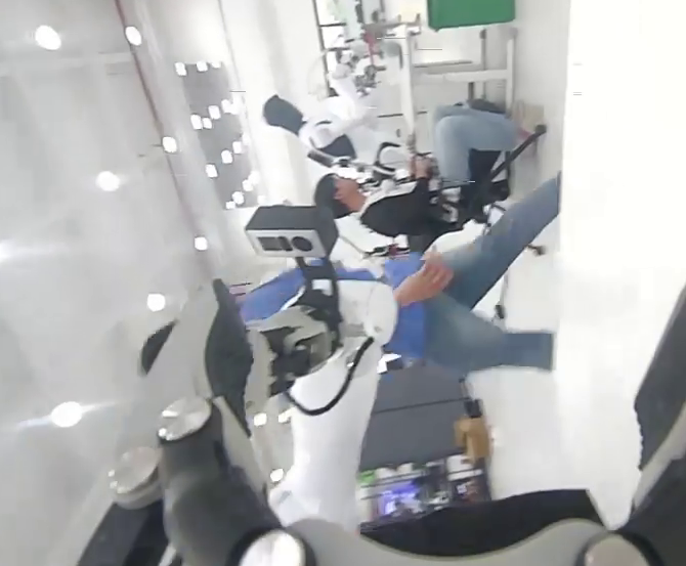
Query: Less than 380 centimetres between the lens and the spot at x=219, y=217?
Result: no
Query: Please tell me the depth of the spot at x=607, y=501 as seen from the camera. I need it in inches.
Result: around 16.1 inches
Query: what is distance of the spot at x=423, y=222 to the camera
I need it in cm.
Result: around 224.4 centimetres
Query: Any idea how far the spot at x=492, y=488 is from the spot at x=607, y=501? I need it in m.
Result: around 4.677 metres
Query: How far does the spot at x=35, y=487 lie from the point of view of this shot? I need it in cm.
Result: around 489.4 centimetres
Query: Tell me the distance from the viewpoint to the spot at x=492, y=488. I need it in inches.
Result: around 177.4 inches
